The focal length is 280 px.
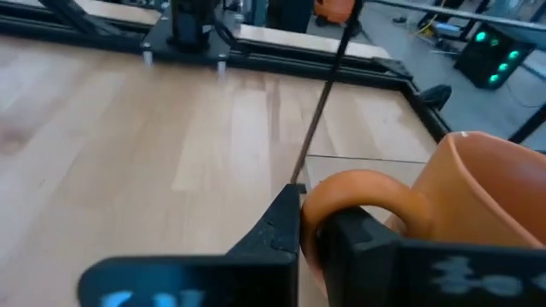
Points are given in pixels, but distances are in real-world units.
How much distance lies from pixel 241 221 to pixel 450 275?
21.9 cm

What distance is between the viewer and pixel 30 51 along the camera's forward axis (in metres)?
0.373

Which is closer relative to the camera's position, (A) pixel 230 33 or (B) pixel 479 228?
(B) pixel 479 228

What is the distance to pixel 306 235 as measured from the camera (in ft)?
0.283

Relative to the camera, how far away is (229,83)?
1.322ft

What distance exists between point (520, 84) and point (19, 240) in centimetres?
396.0

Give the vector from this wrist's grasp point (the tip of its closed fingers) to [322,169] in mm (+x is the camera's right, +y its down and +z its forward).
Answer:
(33, -5, 133)

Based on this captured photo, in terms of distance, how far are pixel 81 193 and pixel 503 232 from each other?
0.909 feet

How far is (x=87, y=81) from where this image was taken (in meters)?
0.349

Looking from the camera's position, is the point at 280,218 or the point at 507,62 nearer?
the point at 280,218

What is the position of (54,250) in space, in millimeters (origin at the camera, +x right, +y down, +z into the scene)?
(-157, 69, 199)

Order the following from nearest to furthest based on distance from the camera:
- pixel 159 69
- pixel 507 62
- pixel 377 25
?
pixel 159 69 < pixel 507 62 < pixel 377 25

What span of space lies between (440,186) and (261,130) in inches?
10.33

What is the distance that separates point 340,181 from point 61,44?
482 millimetres

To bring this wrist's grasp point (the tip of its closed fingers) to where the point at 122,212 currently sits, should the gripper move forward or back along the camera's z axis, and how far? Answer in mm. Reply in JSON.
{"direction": "forward", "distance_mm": 121}

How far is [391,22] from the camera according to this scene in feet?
12.349

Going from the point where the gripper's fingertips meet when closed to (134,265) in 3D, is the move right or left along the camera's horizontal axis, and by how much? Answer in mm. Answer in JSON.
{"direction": "left", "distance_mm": 29}

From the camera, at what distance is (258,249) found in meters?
0.060

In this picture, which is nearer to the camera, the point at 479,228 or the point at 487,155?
the point at 479,228

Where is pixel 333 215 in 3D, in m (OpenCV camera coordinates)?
(0.017, 0.017, 0.078)

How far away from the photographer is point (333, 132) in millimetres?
361

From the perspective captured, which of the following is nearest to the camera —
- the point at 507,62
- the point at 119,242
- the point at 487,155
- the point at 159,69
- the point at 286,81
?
the point at 487,155

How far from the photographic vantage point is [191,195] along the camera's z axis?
254 millimetres

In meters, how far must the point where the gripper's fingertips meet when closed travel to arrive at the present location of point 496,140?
0.082

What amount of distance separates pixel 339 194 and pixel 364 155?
0.273m

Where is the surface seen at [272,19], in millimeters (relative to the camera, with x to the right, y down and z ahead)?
(3, -979, 2014)

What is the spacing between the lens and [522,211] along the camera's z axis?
11.3 centimetres
